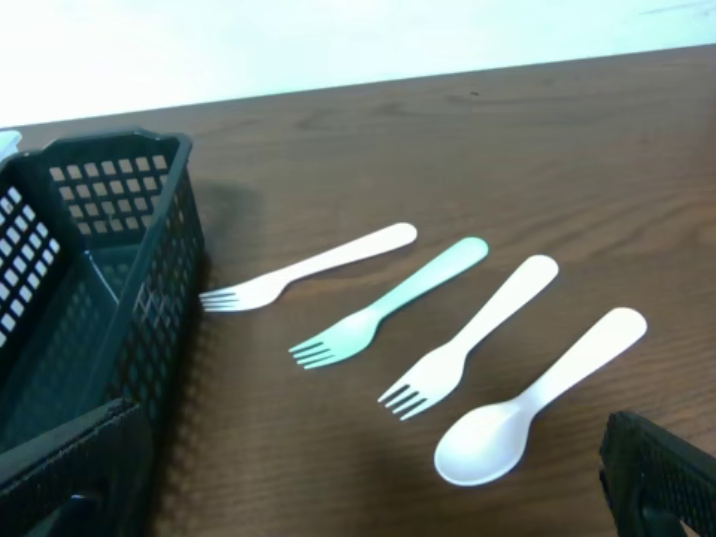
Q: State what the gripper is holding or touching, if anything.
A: Nothing
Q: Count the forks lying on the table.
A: Three forks
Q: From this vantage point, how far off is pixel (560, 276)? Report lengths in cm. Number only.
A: 31.9
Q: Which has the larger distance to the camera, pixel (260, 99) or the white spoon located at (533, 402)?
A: pixel (260, 99)
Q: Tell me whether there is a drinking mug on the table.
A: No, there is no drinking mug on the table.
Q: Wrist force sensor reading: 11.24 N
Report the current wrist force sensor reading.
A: 11.24 N
